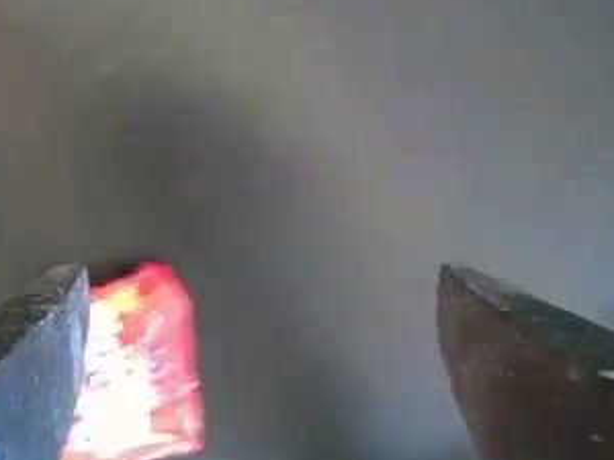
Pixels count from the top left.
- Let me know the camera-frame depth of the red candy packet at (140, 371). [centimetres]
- 25 cm
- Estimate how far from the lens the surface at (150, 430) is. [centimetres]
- 25 cm
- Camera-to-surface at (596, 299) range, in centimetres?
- 28 cm
